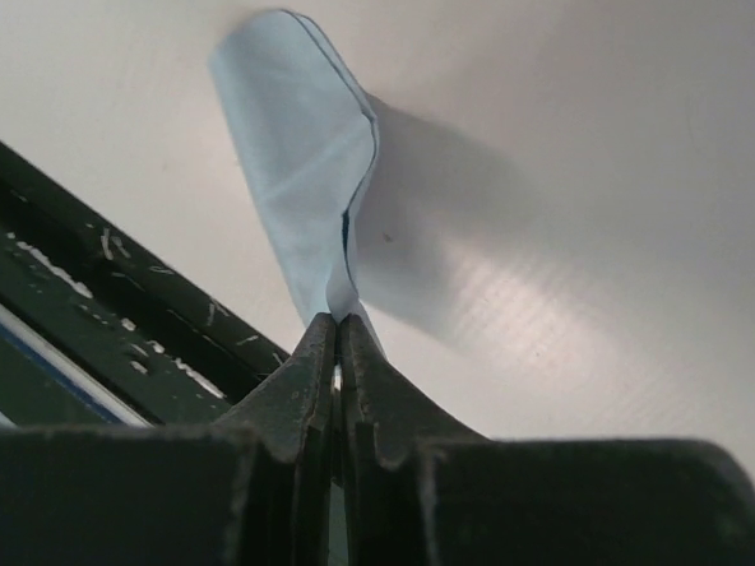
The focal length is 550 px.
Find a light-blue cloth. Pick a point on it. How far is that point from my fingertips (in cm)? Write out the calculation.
Where the fingertips would meet: pixel (337, 323), depth ≈ 14.9 cm
Light-blue cloth: pixel (296, 103), depth ≈ 18.4 cm
Forward = object depth - fingertip depth = 18.4 - 14.9 = 3.5 cm
Right of the fingertips ≈ -1.4 cm
Down from the fingertips ≈ -7.0 cm
Total distance = √(forward² + right² + down²) = √(3.5² + (-1.4)² + (-7.0)²) = 8.0 cm
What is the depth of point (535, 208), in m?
0.170
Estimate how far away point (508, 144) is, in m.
0.167
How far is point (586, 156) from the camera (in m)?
0.160
